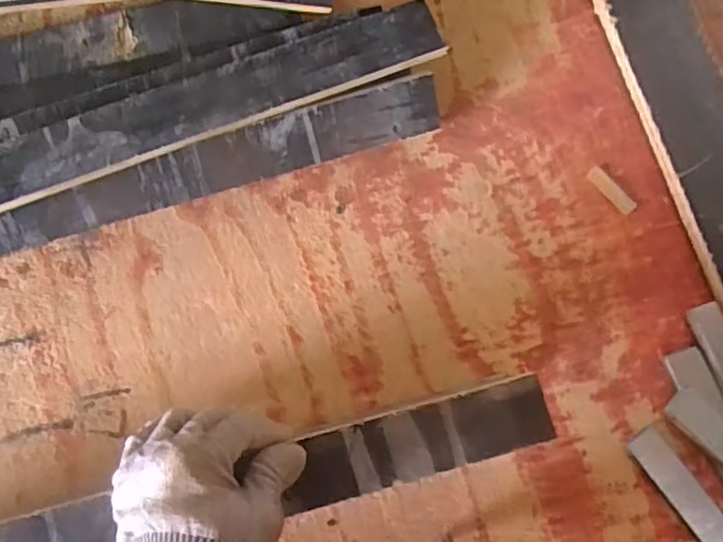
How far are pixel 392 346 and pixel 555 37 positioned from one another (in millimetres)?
307

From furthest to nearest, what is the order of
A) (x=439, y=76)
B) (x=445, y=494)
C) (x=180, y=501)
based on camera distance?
(x=439, y=76), (x=445, y=494), (x=180, y=501)

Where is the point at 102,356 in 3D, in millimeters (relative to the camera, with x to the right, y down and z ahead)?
(-206, 68, 488)

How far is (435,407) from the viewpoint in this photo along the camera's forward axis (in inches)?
17.71

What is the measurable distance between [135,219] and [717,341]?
1.563 ft

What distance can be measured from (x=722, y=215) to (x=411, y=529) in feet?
1.167

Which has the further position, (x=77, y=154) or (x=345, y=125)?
(x=345, y=125)

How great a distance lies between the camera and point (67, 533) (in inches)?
16.09

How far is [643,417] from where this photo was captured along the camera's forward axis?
53.3 cm

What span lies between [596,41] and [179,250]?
1.319ft

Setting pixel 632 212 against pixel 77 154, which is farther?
pixel 632 212

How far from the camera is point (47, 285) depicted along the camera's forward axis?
491 mm

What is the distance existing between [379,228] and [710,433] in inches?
11.58

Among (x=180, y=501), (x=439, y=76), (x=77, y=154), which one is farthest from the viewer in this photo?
(x=439, y=76)

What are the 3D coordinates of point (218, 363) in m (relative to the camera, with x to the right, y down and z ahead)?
(-0.116, 0.073, 0.501)

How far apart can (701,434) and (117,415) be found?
44.6 centimetres

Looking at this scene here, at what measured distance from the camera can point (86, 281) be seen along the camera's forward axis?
49.5 cm

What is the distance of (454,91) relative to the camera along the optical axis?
55.8cm

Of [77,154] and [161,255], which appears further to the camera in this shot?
[161,255]

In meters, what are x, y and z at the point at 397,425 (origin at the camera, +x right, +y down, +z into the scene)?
(0.022, 0.106, 0.447)

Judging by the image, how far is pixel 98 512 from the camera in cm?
41.4

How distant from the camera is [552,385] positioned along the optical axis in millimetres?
530

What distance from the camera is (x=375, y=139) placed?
52.9 centimetres
